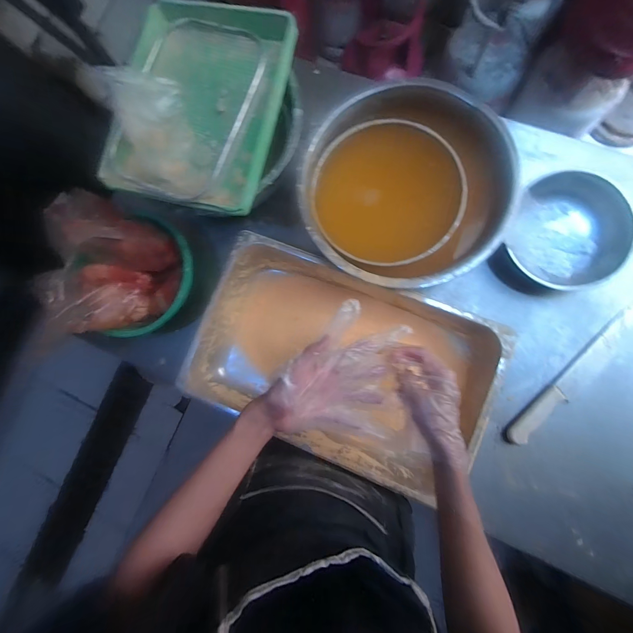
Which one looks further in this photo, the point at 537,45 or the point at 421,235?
the point at 537,45

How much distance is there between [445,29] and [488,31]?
17.48 inches

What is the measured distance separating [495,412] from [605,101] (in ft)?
4.01

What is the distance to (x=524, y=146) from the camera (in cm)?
65.7

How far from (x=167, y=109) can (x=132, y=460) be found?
1713mm

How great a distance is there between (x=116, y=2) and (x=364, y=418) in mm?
2335

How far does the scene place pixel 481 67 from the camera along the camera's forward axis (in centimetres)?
108.2

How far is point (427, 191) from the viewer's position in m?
0.59

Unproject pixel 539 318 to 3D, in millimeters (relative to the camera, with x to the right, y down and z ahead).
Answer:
(444, 4, 638)

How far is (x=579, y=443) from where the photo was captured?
600 mm

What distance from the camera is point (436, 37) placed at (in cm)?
137.6

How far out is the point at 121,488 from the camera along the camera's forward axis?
168.2 centimetres

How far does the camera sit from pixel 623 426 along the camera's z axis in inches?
23.74

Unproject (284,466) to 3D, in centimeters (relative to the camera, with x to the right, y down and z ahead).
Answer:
(-5.2, 24.5, 52.4)

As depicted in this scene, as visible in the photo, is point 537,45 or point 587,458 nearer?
point 587,458

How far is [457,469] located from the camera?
398mm

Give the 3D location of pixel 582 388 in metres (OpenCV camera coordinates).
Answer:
(0.512, 0.138, 0.616)

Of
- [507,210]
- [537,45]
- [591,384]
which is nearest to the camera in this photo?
[507,210]

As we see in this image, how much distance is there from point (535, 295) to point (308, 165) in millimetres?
510

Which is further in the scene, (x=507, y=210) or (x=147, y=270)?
(x=147, y=270)

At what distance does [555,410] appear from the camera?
0.61m

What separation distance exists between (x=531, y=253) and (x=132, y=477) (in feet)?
6.68

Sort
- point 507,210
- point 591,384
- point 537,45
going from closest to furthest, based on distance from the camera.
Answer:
point 507,210
point 591,384
point 537,45
